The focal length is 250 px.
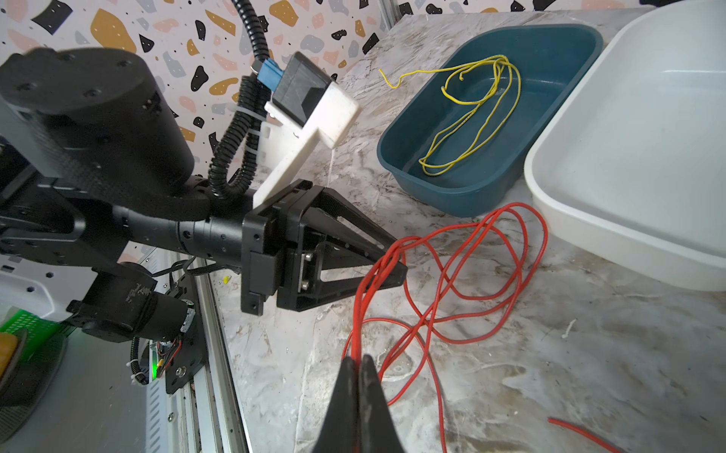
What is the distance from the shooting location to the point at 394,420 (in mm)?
232

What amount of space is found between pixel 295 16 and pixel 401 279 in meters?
0.651

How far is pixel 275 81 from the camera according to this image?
6.00 inches

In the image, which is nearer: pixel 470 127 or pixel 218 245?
pixel 218 245

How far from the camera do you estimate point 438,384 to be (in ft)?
0.756

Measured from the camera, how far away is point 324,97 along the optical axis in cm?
14.5

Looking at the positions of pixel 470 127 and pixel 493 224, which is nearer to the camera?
pixel 493 224

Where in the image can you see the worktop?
(550, 373)

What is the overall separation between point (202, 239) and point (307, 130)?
0.099 meters

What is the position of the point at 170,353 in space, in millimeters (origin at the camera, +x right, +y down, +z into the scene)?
(-291, 190, 399)

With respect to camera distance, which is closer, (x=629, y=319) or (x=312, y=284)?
(x=312, y=284)

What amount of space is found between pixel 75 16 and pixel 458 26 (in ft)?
2.237

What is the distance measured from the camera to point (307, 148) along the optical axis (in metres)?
0.157

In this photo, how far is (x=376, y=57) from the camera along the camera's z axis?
1.988ft

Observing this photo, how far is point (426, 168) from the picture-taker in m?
0.360

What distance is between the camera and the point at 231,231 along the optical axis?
17.1 cm

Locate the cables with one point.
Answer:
(356,325)

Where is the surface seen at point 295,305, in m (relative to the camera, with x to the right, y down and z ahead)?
(-0.041, 0.051, 0.170)

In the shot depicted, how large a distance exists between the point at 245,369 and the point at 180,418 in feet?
0.353
